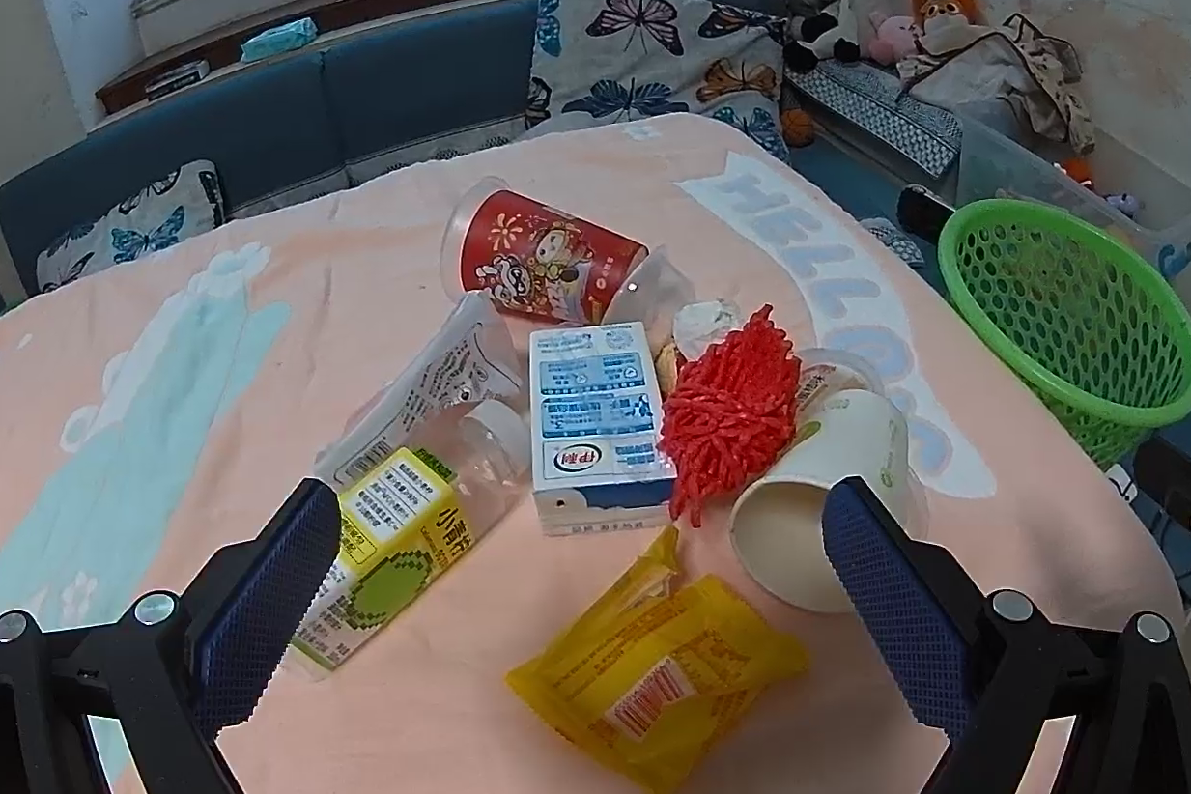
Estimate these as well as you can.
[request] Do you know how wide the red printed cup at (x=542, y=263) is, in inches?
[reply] 2.7 inches
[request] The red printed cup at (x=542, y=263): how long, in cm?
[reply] 11.2 centimetres
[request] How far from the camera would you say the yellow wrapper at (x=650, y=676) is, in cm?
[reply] 18.4 centimetres
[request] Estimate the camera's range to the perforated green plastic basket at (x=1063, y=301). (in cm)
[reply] 44.4 centimetres
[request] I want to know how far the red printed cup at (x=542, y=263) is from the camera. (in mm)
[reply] 351 millimetres
